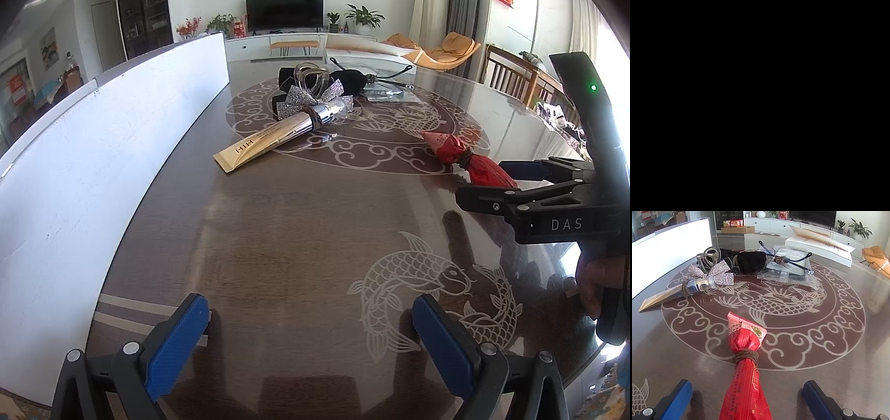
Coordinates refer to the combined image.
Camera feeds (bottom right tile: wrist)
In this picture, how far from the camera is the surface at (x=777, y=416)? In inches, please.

Close to 3.7 inches.

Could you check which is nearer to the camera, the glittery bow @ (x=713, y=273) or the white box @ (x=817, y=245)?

Pretty sure it's the glittery bow.

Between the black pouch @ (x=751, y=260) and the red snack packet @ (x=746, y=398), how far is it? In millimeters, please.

About 214 millimeters.

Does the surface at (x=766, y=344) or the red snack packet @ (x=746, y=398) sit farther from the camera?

The surface at (x=766, y=344), I'd say.

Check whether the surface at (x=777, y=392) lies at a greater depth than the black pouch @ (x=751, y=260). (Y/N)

N

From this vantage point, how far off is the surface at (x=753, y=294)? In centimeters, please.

The surface at (x=753, y=294) sits about 20.8 centimeters away.

